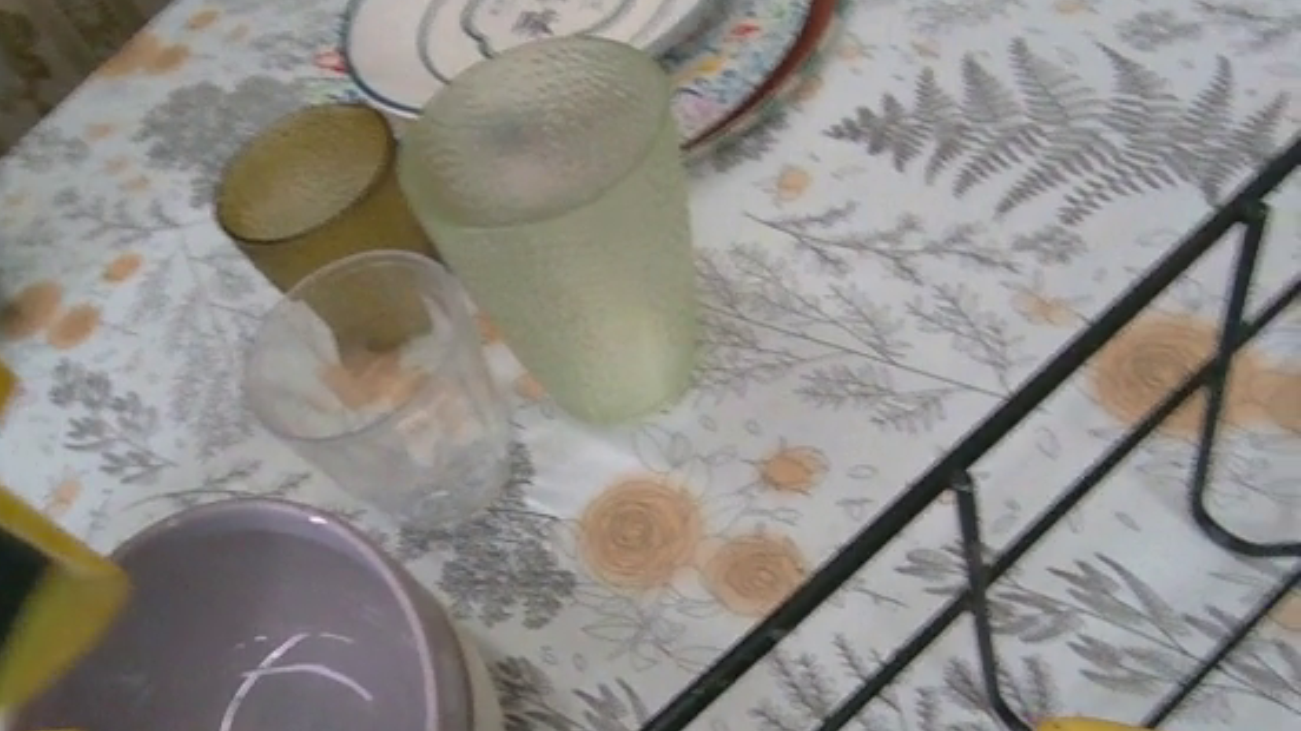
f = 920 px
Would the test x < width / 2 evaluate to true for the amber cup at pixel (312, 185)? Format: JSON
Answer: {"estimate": "yes"}
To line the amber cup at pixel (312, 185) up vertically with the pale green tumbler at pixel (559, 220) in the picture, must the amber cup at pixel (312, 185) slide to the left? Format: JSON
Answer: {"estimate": "no"}
